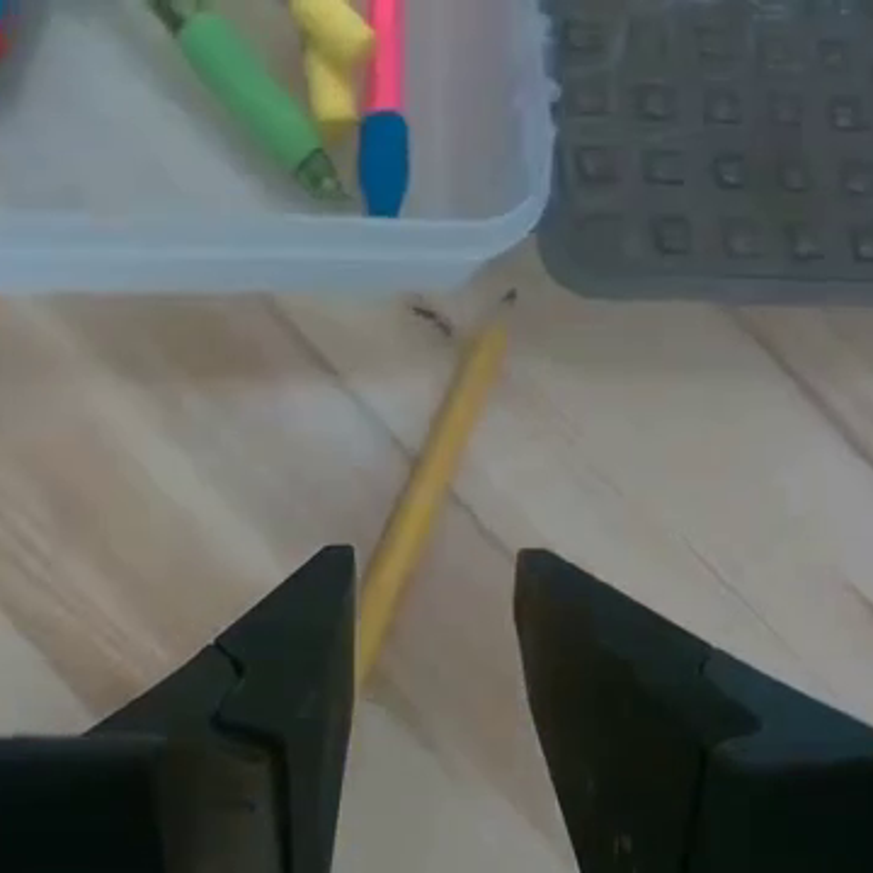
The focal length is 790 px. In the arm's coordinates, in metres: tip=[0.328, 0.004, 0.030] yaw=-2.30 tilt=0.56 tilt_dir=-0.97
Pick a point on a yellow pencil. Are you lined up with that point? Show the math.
Yellow pencil: pixel (415, 508)
Spot straight below the gripper: (381, 577)
Gap right in the picture ≈ 0.007 m
Gap up in the picture ≈ 0.014 m
Picture right, in the arm's axes = (cos(yaw), sin(yaw)) = (cos(-2.30), sin(-2.30)) = (-0.666, -0.746)
Picture up, in the arm's axes = (-sin(yaw), cos(yaw)) = (0.746, -0.666)
Move = gap right · picture right + gap up · picture up = 0.007 · (-0.666, -0.746) + 0.014 · (0.746, -0.666) = (0.006, -0.015) m
Goal = tip + move = (0.328, 0.004) + (0.006, -0.015) = (0.334, -0.011) m
Length of the move = √(0.006² + (-0.015)²) = 0.016 m
Lined up (within 0.02 m)? 0.016 < 0.02, so yes
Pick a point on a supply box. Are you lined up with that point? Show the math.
Supply box: pixel (122, 231)
Spot straight below the gripper: (381, 577)
Gap right in the picture ≈ -0.048 m
Gap up in the picture ≈ 0.054 m
Picture right, in the arm's axes = (cos(yaw), sin(yaw)) = (cos(-2.30), sin(-2.30)) = (-0.666, -0.746)
Picture up, in the arm's axes = (-sin(yaw), cos(yaw)) = (0.746, -0.666)
Move = gap right · picture right + gap up · picture up = -0.048 · (-0.666, -0.746) + 0.054 · (0.746, -0.666) = (0.072, 0.000) m
Goal = tip + move = (0.328, 0.004) + (0.072, 0.000) = (0.400, 0.004) m
Length of the move = √(0.072² + 0.000²) = 0.072 m
Lined up (within 0.02 m)? 0.072 ≥ 0.02, so no
